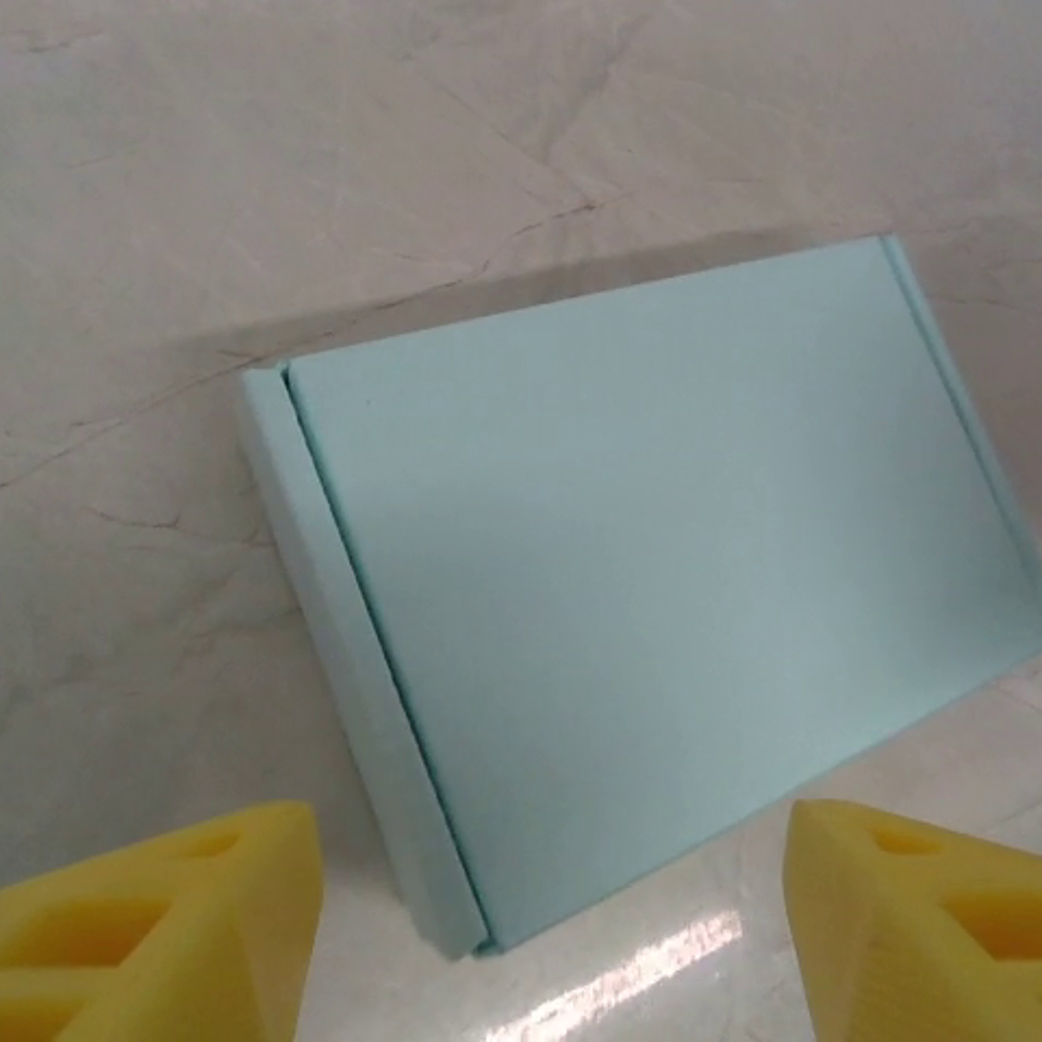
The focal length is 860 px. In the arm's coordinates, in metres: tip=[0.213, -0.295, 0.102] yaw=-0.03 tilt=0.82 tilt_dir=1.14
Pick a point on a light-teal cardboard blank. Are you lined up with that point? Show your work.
Light-teal cardboard blank: pixel (684, 532)
Where the gripper would land if it went straight down: (441, 824)
Error right in the image ≈ 0.045 m
Error up in the image ≈ 0.050 m
Image right, in the arm's axes = (cos(yaw), sin(yaw)) = (cos(-0.03), sin(-0.03)) = (1.000, -0.030)
Image up, in the arm's axes = (-sin(yaw), cos(yaw)) = (0.030, 1.000)
Move = error right · image right + error up · image up = 0.045 · (1.000, -0.030) + 0.050 · (0.030, 1.000) = (0.046, 0.049) m
Goal = tip + move = (0.213, -0.295) + (0.046, 0.049) = (0.259, -0.246) m
Length of the move = √(0.046² + 0.049²) = 0.067 m
Lined up (within 0.02 m)? 0.067 ≥ 0.02, so no
